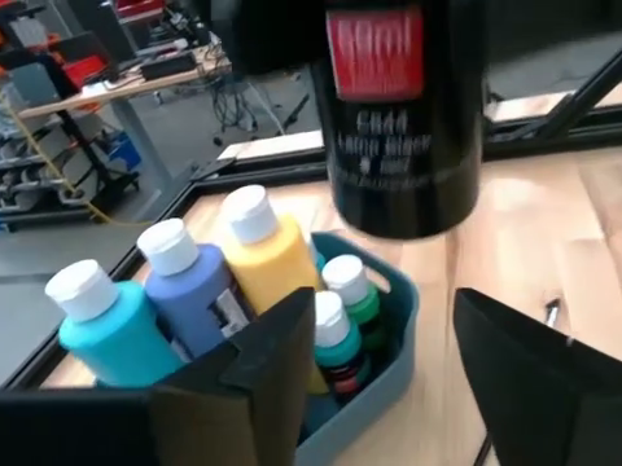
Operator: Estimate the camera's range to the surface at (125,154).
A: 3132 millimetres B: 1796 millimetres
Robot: A
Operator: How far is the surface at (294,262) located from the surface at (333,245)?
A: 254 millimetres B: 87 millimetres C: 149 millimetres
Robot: B
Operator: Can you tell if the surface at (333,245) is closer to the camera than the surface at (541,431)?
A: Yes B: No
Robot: B
